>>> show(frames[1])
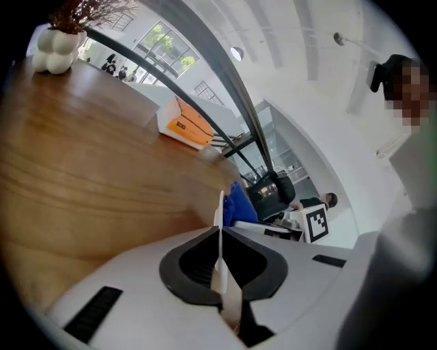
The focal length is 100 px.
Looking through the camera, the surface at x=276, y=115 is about 352.6 centimeters away.
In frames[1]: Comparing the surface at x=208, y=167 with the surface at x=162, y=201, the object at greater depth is the surface at x=208, y=167.
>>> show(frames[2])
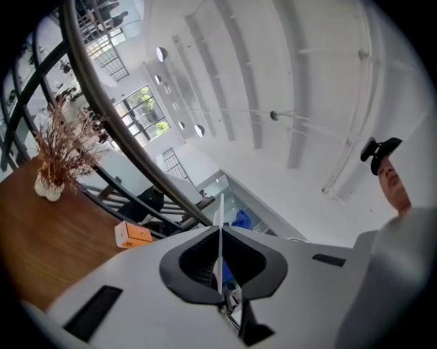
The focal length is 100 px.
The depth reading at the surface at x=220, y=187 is 514.0 centimeters.
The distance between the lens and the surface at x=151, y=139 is 616.1 centimeters.
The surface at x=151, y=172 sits 46.3 centimeters from the camera.
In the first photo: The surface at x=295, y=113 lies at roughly 198.2 centimeters from the camera.
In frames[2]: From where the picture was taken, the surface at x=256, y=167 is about 325.7 centimeters away.
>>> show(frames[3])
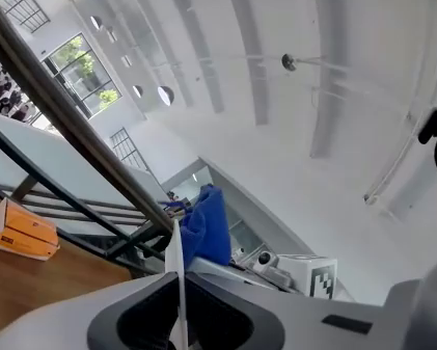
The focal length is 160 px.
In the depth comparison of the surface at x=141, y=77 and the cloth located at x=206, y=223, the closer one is the cloth located at x=206, y=223.
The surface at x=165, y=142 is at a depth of 469.2 centimeters.
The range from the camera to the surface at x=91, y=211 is 47.7 centimeters.
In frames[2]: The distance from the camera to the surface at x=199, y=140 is 600.7 centimeters.
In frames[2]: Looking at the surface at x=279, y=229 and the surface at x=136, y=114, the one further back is the surface at x=136, y=114.
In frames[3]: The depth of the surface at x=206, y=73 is 387.9 centimeters.
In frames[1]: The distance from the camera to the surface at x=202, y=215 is 21.5 centimeters.
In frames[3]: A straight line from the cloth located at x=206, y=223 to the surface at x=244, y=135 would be 382.3 centimeters long.
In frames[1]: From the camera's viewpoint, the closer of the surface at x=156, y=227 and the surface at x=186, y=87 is the surface at x=156, y=227.
